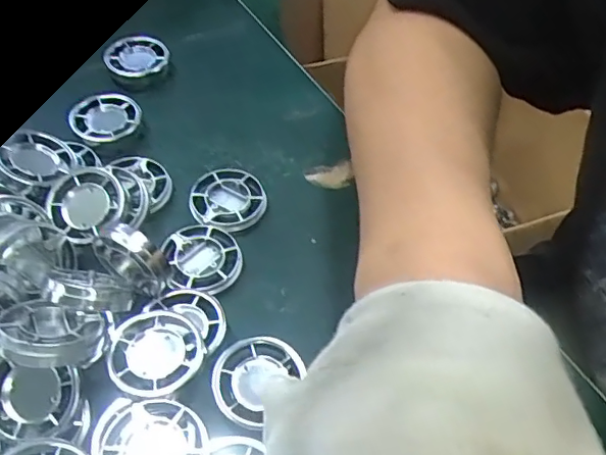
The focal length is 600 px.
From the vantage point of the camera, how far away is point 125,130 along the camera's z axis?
342 mm

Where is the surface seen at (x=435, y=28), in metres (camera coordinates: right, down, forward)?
(0.068, -0.102, 0.306)

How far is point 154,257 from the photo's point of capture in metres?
0.255

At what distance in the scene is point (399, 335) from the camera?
16.0 cm

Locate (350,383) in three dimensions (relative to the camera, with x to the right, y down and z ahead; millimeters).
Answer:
(12, 40, 154)

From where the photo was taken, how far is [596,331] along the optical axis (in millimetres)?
314

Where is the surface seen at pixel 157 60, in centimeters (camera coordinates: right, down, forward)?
(-9.4, -10.7, 38.4)

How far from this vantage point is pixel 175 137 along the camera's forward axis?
34.8cm

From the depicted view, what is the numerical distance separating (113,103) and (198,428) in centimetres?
20.3

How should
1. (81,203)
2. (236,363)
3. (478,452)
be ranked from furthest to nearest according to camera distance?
1. (81,203)
2. (236,363)
3. (478,452)

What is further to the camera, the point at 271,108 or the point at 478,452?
the point at 271,108

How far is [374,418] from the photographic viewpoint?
5.27 inches

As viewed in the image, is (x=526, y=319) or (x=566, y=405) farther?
(x=526, y=319)

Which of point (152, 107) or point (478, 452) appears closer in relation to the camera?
point (478, 452)

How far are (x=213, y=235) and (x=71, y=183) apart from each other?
73mm

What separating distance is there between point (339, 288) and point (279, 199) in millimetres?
63

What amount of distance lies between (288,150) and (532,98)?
14.9cm

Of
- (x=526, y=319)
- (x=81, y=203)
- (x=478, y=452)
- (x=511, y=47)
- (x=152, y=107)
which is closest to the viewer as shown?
(x=478, y=452)

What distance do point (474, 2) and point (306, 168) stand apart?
12.3cm

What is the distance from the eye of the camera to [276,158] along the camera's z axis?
34.2 cm

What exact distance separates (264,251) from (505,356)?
0.558 ft

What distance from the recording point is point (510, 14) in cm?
30.9

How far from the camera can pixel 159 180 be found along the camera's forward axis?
317mm
